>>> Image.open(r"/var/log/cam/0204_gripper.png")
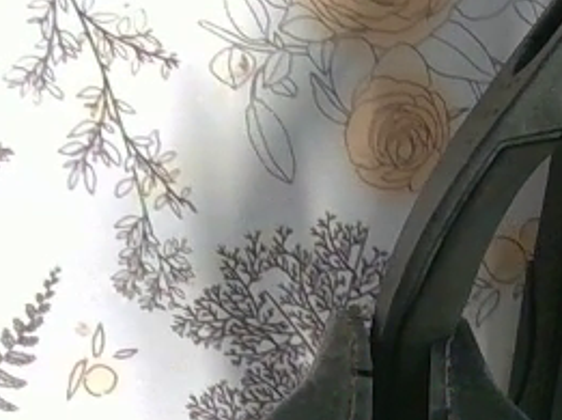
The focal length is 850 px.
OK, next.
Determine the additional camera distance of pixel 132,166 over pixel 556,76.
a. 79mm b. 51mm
a.

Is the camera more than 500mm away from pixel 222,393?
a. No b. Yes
a.

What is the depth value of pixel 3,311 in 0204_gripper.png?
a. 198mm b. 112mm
a.

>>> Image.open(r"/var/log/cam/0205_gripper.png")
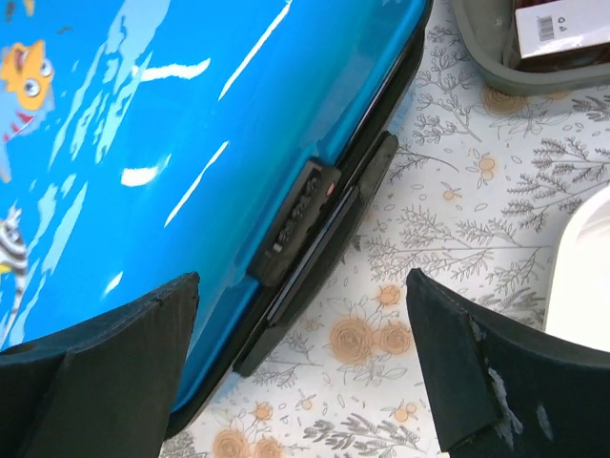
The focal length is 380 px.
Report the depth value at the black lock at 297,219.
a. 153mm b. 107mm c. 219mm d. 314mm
c.

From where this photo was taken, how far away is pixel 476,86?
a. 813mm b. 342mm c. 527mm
b.

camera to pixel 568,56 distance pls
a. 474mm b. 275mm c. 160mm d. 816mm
b.

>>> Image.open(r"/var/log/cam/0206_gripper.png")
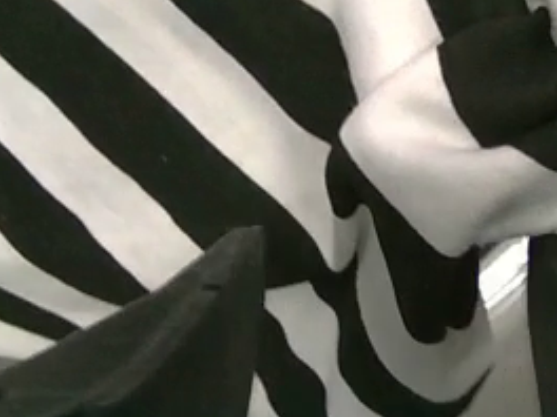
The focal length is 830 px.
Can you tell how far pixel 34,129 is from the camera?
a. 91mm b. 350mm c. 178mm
c.

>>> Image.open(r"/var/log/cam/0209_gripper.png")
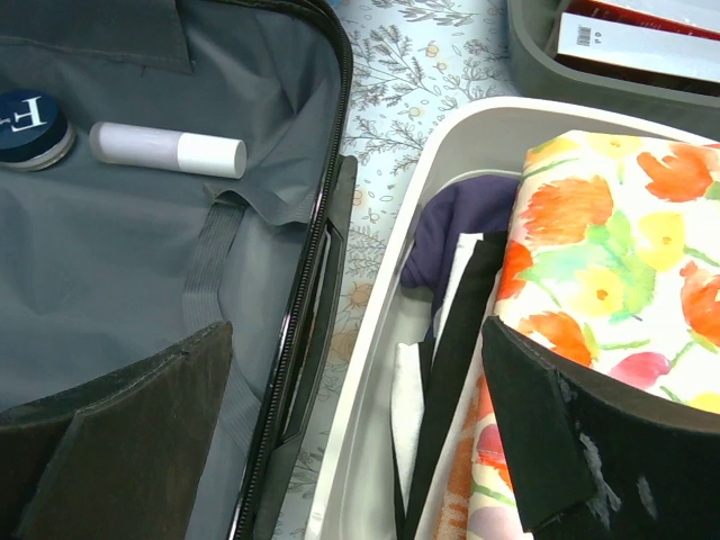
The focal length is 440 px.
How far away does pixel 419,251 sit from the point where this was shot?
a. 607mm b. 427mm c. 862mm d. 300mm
d.

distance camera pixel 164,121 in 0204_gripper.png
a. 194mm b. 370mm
a.

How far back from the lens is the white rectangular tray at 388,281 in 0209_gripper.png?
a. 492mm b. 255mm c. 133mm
b.

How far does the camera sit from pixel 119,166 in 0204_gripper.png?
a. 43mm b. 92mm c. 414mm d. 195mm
d.

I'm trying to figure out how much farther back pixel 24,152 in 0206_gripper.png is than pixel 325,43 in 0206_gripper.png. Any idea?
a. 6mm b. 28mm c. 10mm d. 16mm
b.

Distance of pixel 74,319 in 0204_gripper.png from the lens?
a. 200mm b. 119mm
a.

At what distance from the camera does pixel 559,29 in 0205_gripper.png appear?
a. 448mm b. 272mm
b.

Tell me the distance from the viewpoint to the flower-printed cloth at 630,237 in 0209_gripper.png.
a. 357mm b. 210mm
b.

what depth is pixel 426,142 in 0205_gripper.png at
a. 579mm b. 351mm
b.

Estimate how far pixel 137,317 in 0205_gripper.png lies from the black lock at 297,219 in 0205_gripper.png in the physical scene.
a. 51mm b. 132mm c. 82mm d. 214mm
b.

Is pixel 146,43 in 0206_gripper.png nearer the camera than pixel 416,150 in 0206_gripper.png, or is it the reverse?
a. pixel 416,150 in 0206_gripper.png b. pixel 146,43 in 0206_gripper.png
a.

